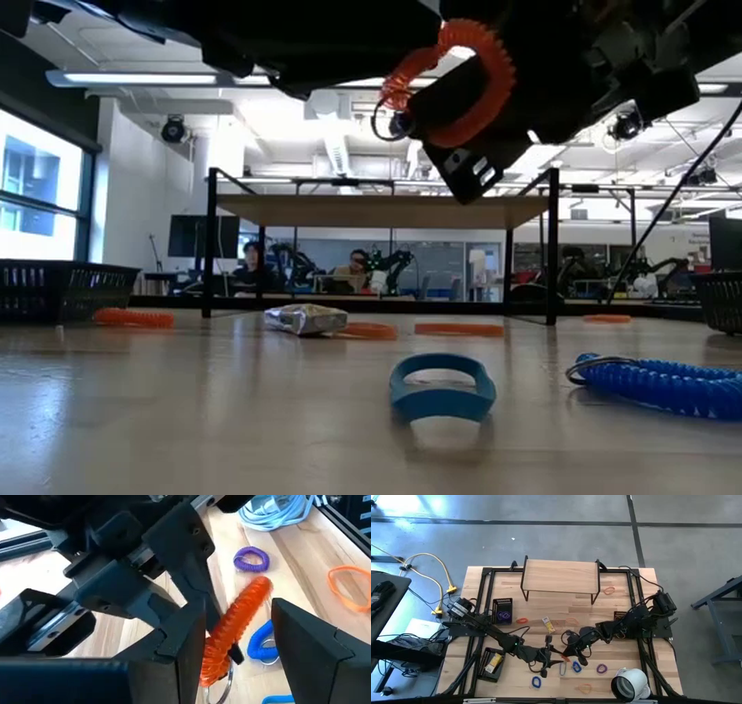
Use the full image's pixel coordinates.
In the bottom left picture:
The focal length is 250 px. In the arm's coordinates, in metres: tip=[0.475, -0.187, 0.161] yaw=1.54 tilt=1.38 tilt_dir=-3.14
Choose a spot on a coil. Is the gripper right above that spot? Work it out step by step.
Coil: at (237, 624)
Where the gripper would land: (240, 621)
Offset right in the image ≈ -0.001 m
Offset up in the image ≈ 0.001 m
Image right, in the arm's axes = (cos(yaw), sin(yaw)) = (cos(1.54), sin(1.54)) = (0.031, 1.000)
Image up, in the arm's axes = (-sin(yaw), cos(yaw)) = (-1.000, 0.031)
Move = offset right · image right + offset up · image up = -0.001 · (0.031, 1.000) + 0.001 · (-1.000, 0.031) = (-0.001, -0.001) m
Goal = tip + move = (0.475, -0.187) + (-0.001, -0.001) = (0.474, -0.188) m
Distance to move = √((-0.001)² + (-0.001)²) = 0.001 m
Lined up (within 0.02 m)? 0.001 < 0.02, so yes
